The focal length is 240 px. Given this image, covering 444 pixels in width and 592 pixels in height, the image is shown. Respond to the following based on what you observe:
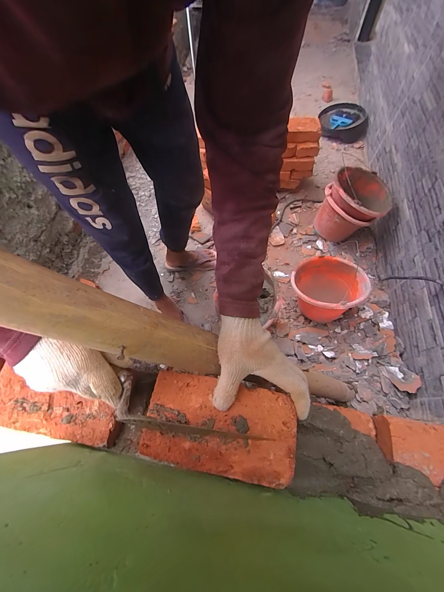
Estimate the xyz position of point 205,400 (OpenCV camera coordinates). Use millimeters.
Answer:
(-23, 142, 321)

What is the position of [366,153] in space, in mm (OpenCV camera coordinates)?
(832, -822, 1365)

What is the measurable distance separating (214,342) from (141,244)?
1.444 feet

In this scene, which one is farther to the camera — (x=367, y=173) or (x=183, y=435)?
(x=367, y=173)

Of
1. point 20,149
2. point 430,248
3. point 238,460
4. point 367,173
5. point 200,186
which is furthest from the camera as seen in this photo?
point 367,173

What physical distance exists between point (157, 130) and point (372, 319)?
3.059ft

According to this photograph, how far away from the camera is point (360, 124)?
1.430 metres

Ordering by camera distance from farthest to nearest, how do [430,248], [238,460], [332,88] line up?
[332,88] > [430,248] > [238,460]

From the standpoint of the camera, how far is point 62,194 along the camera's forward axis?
49.0 cm

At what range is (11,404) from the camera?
328 millimetres

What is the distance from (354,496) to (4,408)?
1.639 ft

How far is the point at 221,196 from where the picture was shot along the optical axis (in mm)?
310

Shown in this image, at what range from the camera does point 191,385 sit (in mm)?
333

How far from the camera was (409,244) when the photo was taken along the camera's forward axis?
87.2 cm

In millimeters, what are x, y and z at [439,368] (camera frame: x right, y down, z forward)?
(604, 202, 659)

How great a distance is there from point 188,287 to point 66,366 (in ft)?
2.611

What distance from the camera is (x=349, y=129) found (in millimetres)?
1438

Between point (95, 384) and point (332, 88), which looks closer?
point (95, 384)

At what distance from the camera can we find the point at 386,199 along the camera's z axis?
0.914 meters

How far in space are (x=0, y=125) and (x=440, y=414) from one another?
1.145 meters

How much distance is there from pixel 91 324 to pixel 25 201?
910 mm

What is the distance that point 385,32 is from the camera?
129.7 centimetres

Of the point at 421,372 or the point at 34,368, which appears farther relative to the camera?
the point at 421,372
